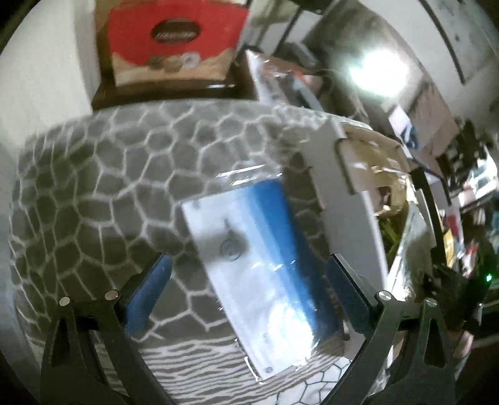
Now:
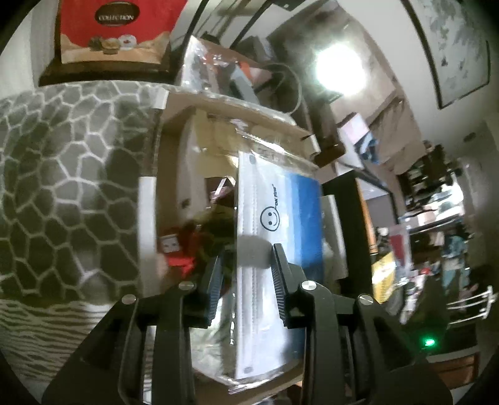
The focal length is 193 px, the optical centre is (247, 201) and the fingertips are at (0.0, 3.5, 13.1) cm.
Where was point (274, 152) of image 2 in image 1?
[395, 164]
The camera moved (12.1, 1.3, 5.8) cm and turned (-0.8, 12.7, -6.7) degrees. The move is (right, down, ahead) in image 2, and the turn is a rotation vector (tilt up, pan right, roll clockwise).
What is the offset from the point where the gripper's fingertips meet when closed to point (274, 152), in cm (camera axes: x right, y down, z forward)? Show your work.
Match in image 1: (395, 164)
Lens distortion: too large to triangulate
Estimated depth ≈ 16.7 cm
Right of the camera = (x - centre x) · depth / focal length = (274 - 247) · 16.7 / 193 = 2.3 cm
Down from the camera = (y - centre y) · depth / focal length = (152 - 201) · 16.7 / 193 = -4.2 cm
From the fingertips = (right, down, depth) - fingertips = (2.3, -4.2, 16.7) - (0.0, 3.5, 13.1) = (2.3, -7.7, 3.6) cm
Between the fingers? no
